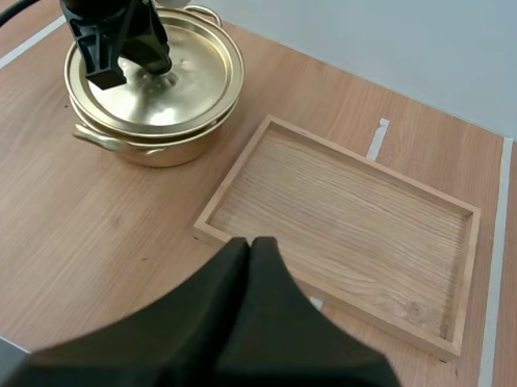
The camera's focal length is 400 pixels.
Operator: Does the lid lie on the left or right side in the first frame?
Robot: left
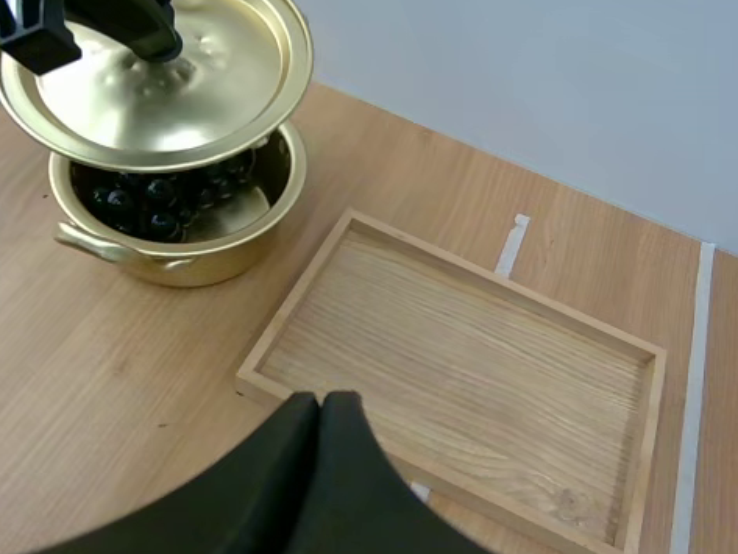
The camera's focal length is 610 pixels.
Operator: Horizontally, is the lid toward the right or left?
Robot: left
